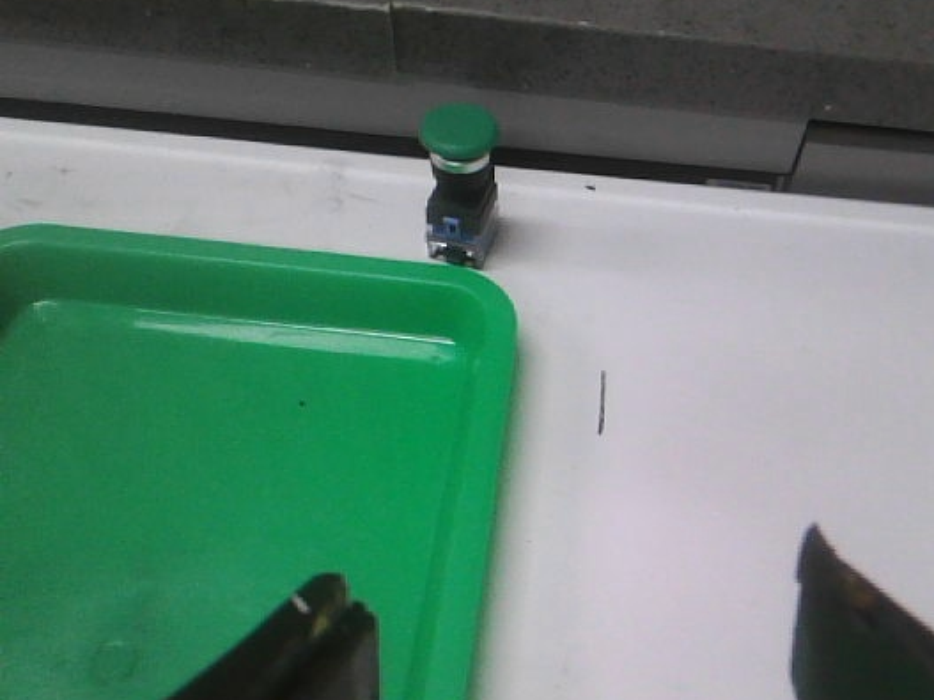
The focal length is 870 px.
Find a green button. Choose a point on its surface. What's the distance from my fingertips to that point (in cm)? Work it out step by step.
Where the fingertips would meet: at (584, 631), depth ≈ 11.7 cm
Green button: at (458, 130), depth ≈ 41.6 cm
Ahead = object depth - fingertip depth = 41.6 - 11.7 = 29.9 cm
Right of the fingertips ≈ -5.2 cm
Down from the fingertips ≈ -15.6 cm
Distance = √(ahead² + right² + down²) = √(29.9² + (-5.2)² + (-15.6)²) = 34.1 cm
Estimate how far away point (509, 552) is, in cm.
36.3
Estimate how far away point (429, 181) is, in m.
0.504
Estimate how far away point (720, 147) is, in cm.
50.4
